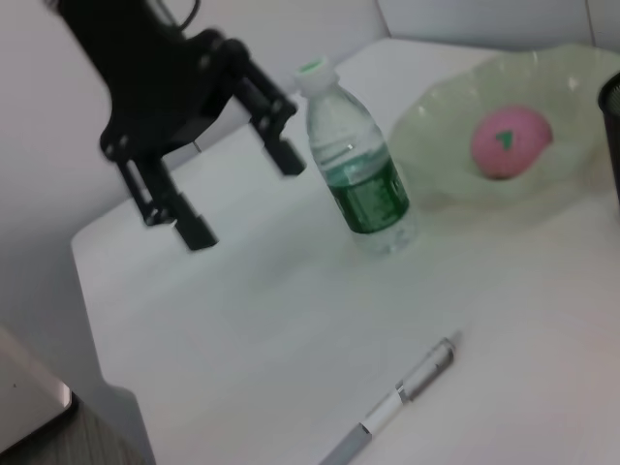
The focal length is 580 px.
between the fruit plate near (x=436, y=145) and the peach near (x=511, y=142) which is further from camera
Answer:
the fruit plate
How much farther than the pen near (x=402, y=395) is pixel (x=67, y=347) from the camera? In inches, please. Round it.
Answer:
22 inches
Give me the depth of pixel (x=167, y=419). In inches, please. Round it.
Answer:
19 inches
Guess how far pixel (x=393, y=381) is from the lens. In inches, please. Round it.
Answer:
16 inches
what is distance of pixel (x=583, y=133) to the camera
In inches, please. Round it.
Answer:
21 inches
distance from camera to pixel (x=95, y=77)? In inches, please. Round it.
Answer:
32 inches
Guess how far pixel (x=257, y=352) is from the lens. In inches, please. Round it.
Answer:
20 inches
